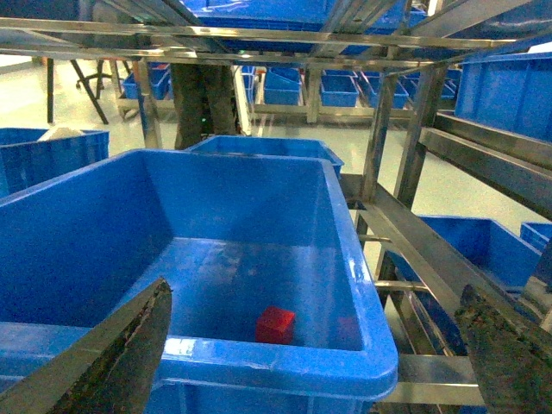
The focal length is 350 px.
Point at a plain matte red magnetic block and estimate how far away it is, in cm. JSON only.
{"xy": [274, 323], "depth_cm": 38.4}
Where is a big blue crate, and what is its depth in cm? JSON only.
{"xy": [29, 163], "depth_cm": 71.1}
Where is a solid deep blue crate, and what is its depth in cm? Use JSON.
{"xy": [504, 94], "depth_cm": 78.7}
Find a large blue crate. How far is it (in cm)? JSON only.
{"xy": [536, 233], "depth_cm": 114.8}
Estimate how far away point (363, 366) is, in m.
0.166
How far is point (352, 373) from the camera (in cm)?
16.3
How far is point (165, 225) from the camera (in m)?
0.651
